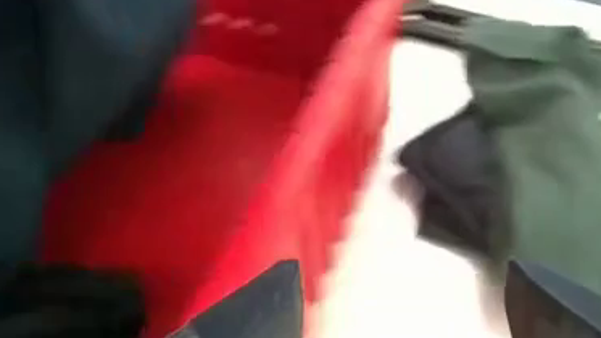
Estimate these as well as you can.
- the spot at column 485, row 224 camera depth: 18.2 inches.
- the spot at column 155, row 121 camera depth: 22.6 inches.
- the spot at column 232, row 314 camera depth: 3.1 inches.
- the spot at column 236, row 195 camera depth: 19.7 inches.
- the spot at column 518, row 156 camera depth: 17.6 inches.
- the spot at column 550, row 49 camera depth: 18.9 inches.
